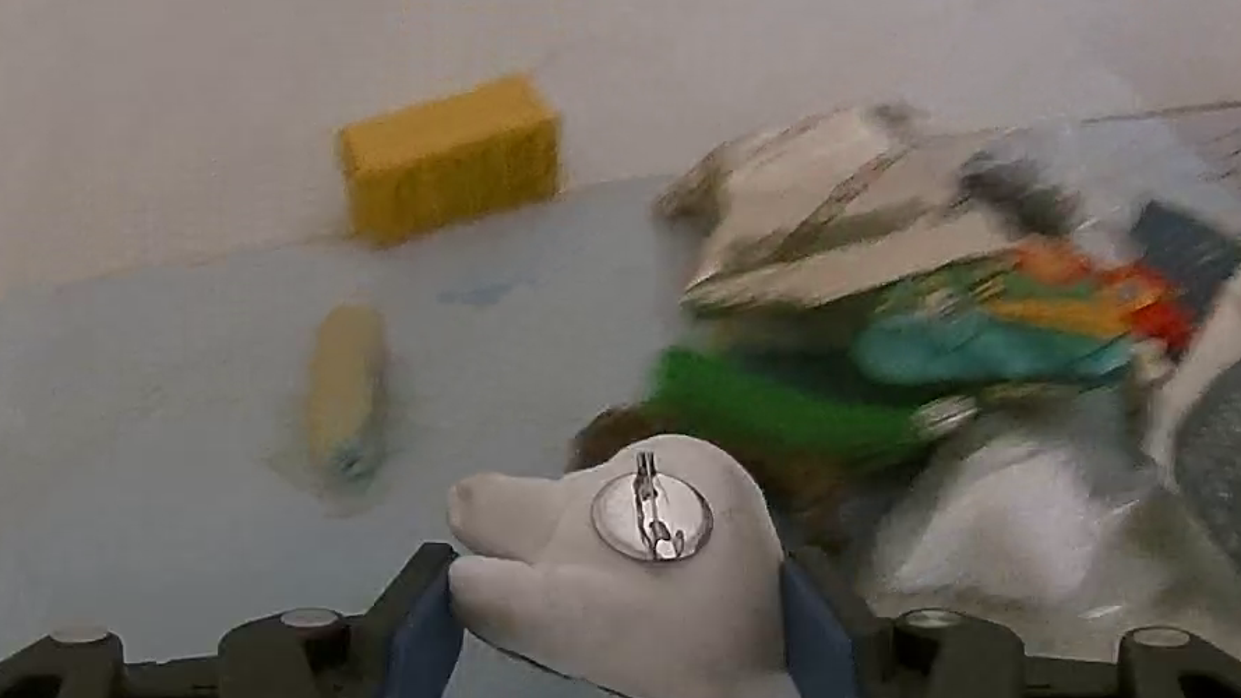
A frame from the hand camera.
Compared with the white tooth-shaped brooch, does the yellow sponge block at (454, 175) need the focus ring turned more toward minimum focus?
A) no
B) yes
A
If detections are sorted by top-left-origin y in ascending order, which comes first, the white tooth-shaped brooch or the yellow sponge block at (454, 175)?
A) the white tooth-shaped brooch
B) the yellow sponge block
B
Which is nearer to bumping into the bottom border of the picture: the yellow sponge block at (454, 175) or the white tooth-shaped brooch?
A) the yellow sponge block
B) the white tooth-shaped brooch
B
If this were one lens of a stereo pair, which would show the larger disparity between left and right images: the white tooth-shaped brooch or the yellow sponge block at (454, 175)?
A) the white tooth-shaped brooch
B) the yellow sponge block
A
